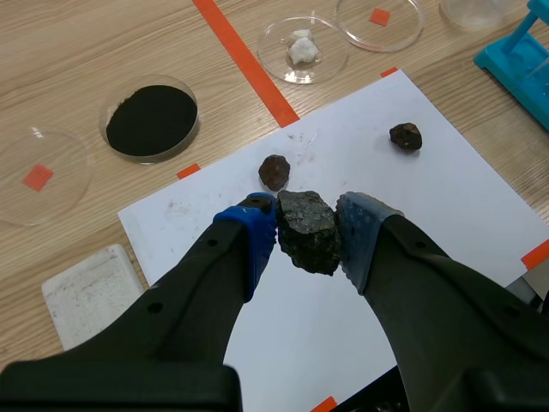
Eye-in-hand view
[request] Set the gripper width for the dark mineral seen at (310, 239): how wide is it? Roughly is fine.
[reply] about 1 inch
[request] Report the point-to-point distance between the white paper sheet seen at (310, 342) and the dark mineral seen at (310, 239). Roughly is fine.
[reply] about 6 inches
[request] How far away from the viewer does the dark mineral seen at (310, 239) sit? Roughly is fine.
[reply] about 5 inches
